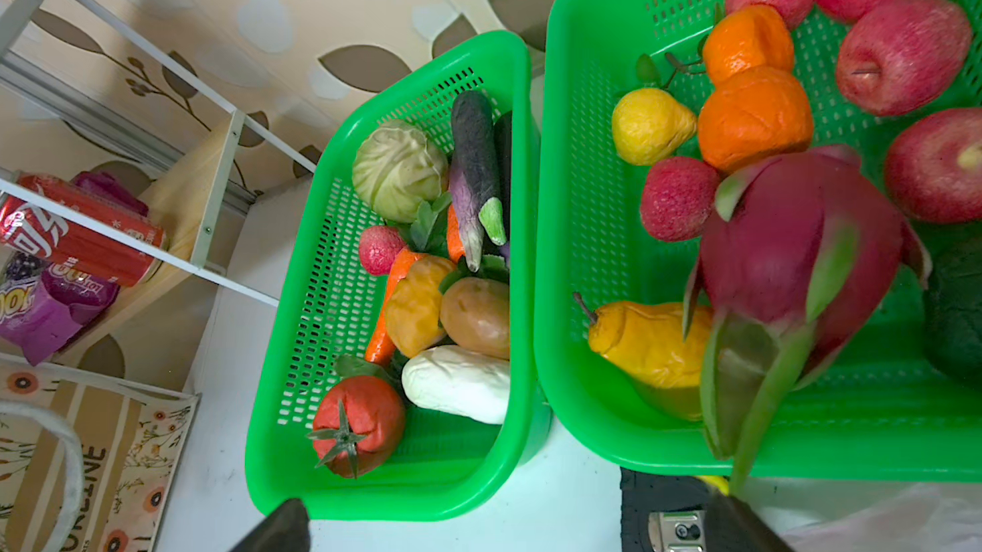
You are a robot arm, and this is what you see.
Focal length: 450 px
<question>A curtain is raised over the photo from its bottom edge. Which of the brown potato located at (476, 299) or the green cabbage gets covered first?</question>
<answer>The brown potato.</answer>
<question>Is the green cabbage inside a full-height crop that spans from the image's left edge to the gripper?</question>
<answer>Yes.</answer>
